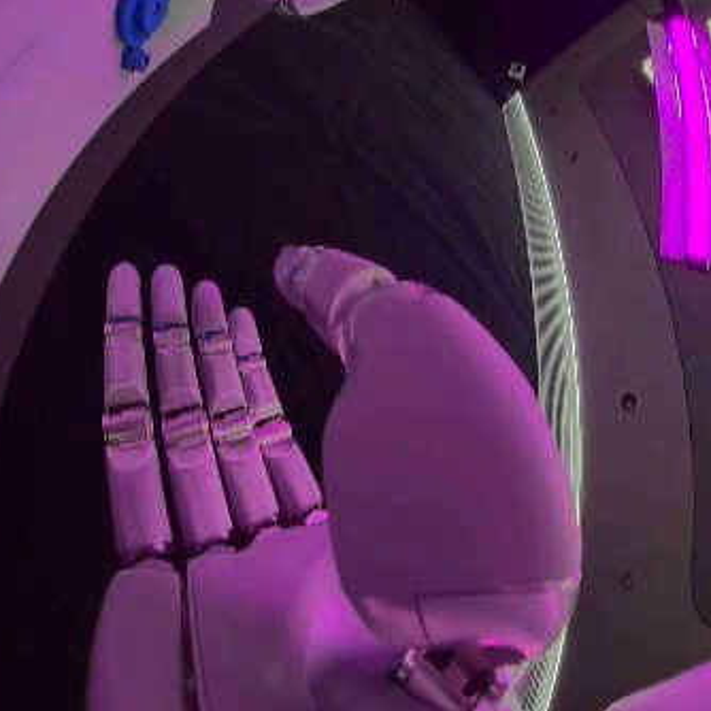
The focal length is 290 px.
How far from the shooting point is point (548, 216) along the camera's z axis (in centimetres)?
179.8

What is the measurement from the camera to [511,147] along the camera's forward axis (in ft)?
7.117

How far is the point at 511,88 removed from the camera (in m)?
2.148

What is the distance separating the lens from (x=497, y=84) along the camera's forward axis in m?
2.154

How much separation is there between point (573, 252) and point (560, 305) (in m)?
0.315

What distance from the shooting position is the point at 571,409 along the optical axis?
1426 millimetres

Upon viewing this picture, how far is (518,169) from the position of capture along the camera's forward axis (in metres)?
2.087

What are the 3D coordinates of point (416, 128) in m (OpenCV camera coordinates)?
(0.312, -0.892, 1.230)

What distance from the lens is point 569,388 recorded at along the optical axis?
1.476 metres

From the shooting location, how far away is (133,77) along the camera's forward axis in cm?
16.6

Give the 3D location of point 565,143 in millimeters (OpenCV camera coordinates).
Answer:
(1666, -1312, 1672)

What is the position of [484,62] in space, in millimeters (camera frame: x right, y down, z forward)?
(1252, -2183, 2003)

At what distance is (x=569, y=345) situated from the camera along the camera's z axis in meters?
1.540
